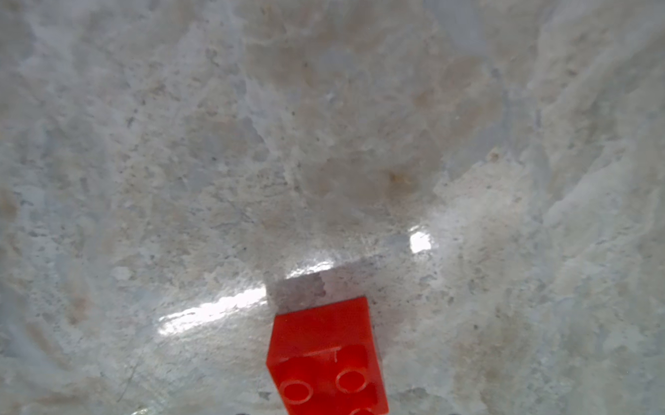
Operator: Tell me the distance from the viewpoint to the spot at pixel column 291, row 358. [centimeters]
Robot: That's 9.5 centimeters.
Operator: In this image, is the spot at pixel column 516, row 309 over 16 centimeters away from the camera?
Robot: No
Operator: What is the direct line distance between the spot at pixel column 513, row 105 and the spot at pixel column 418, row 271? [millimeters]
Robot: About 53 millimeters.
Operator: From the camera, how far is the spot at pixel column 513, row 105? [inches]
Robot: About 3.6 inches.
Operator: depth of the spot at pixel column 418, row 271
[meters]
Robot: Roughly 0.108 meters.
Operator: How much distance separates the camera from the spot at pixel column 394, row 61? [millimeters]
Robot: It's roughly 89 millimeters from the lens.
